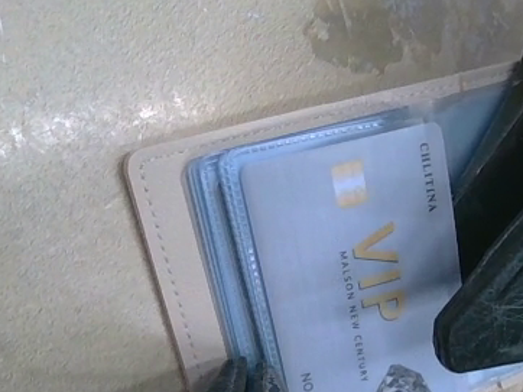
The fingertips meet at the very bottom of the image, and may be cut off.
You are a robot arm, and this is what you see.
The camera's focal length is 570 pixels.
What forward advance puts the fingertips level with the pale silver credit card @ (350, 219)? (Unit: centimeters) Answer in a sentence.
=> Looking down the gripper's axis, the fingertips are behind the pale silver credit card @ (350, 219) by 2.7cm.
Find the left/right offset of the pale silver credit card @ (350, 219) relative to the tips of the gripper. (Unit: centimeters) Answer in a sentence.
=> Laterally, the pale silver credit card @ (350, 219) lies away from the gripper tips by 2.6cm to the right.
